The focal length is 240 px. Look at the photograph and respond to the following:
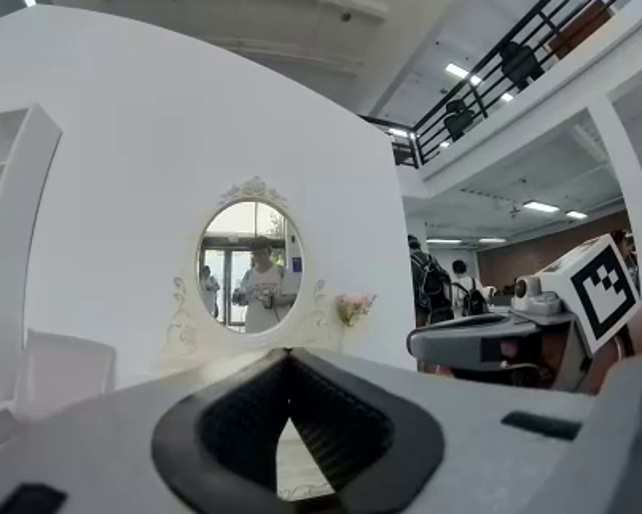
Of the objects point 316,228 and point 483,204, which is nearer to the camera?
point 316,228

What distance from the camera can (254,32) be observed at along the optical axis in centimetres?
344.4

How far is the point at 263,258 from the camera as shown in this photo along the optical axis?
1.04m

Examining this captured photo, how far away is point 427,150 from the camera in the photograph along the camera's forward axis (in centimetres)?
420.7

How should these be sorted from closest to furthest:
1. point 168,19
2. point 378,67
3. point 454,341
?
point 454,341, point 168,19, point 378,67

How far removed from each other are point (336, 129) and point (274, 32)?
440.3cm

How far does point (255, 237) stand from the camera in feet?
3.42

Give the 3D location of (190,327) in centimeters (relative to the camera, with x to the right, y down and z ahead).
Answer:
(-50.4, 28.8, 85.0)

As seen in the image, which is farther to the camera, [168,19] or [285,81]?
[168,19]

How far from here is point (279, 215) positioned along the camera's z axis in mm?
1094

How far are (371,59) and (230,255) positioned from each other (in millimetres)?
5653

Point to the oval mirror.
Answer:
(250,266)

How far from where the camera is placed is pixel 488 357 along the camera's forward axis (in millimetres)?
168

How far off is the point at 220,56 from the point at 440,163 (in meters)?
3.48

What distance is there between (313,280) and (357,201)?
0.48m

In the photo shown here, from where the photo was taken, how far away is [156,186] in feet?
2.90

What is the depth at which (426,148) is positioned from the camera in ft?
13.90

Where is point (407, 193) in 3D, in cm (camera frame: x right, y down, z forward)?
(144.7, -103.4, 387.9)
